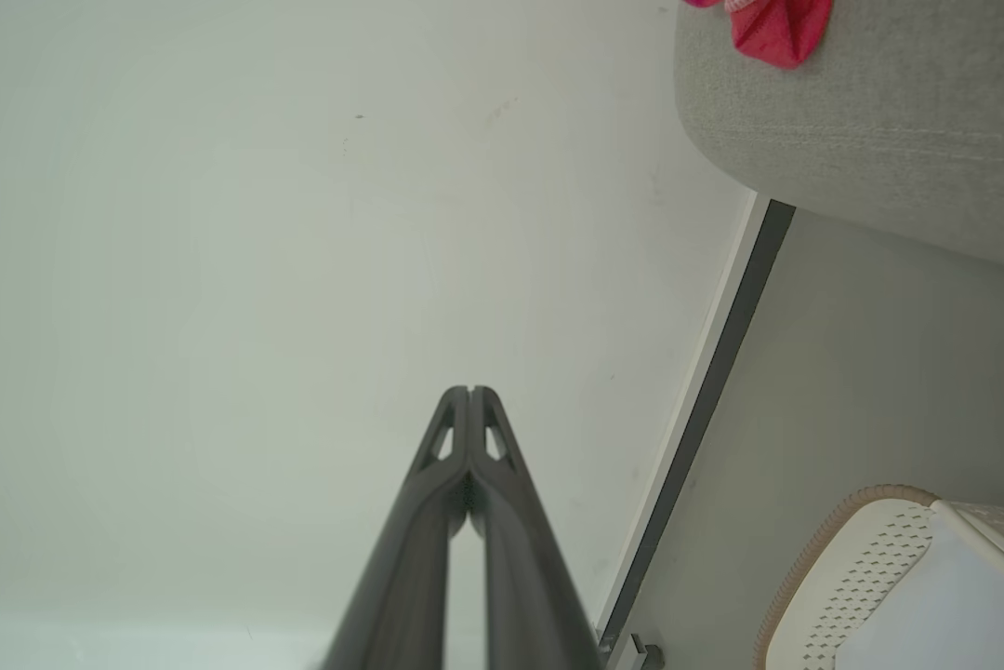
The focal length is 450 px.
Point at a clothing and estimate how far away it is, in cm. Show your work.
Position in the image: (773, 25)
Edges: (733, 34), (822, 34)
Apparent size = 822 - 733 = 89 px
Actual size: about 3.6 cm
Depth = focal length * actual size / apparent size = 450 * 3.6 / 89 = 18.2 cm
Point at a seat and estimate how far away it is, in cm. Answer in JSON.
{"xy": [886, 112], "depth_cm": 17.1}
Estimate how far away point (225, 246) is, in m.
0.597
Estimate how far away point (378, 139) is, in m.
0.552
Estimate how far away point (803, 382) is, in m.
0.601
